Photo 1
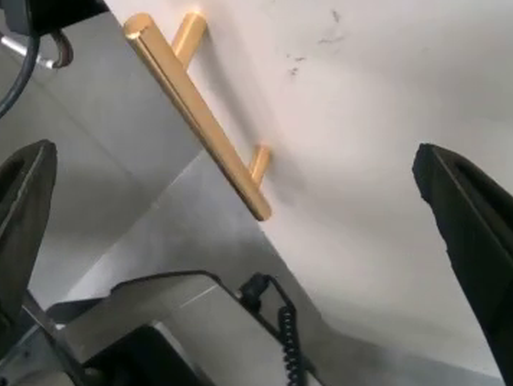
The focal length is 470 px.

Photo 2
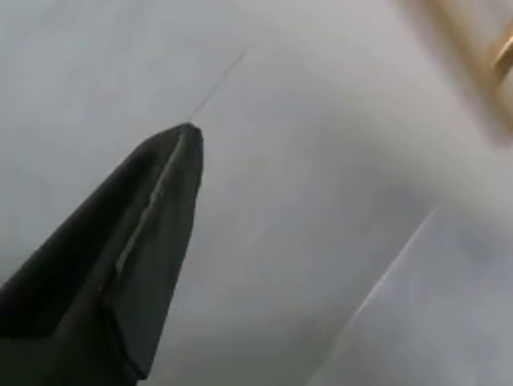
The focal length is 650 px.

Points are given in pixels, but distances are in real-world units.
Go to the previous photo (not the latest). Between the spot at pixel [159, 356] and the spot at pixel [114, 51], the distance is 0.481 m.
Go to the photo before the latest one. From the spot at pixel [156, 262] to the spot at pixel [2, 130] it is 0.400 m.
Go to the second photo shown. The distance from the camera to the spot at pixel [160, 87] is 0.566 m.
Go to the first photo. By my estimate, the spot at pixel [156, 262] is 0.959 m from the camera.
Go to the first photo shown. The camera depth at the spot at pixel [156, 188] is 1.015 m.
